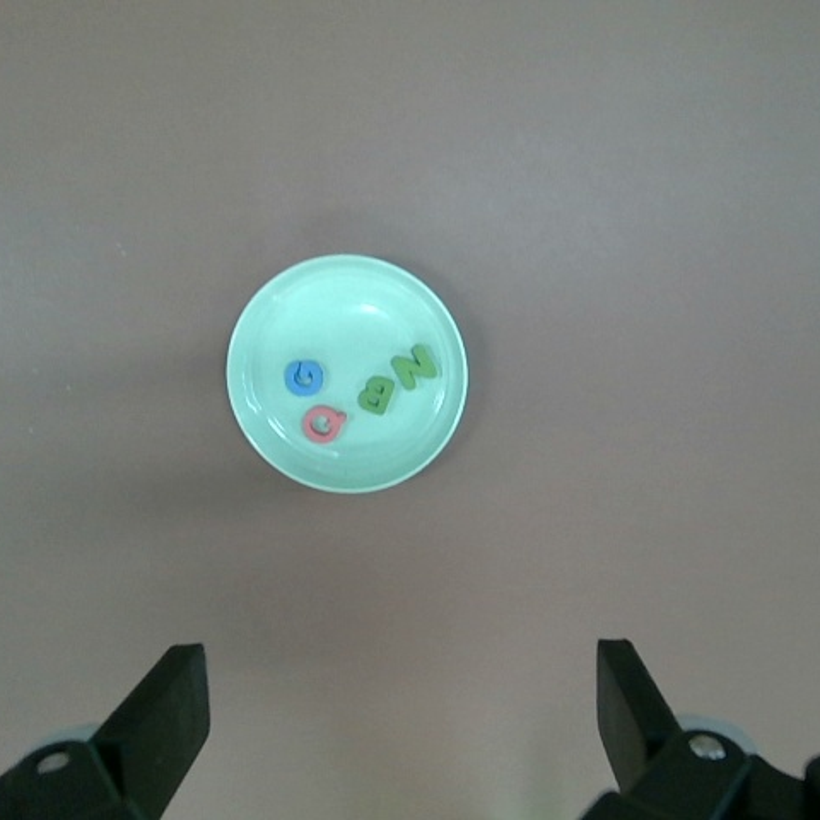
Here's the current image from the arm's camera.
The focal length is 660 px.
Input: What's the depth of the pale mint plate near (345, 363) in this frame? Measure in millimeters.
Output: 567 mm.
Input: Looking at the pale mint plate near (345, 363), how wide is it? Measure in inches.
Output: 7.8 in.
